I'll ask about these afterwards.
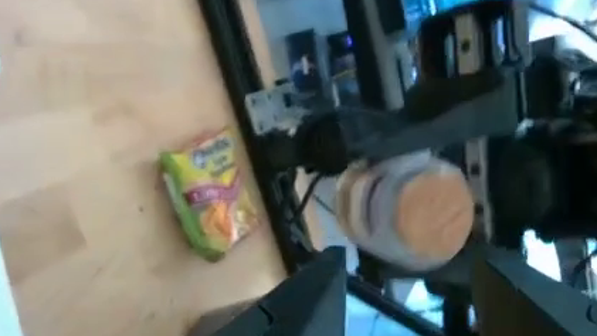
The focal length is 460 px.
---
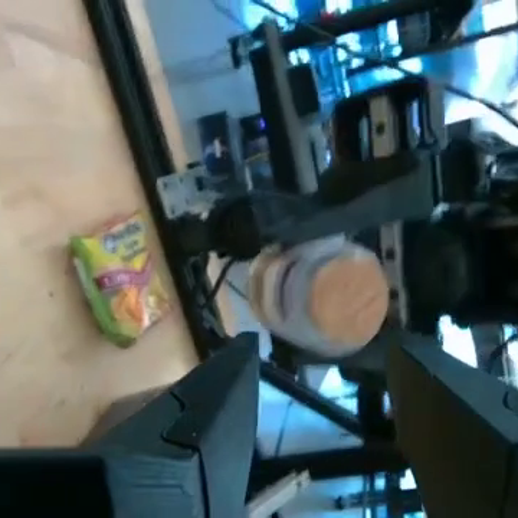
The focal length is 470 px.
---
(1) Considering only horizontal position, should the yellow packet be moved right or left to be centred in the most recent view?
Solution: right
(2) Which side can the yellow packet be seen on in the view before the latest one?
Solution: left
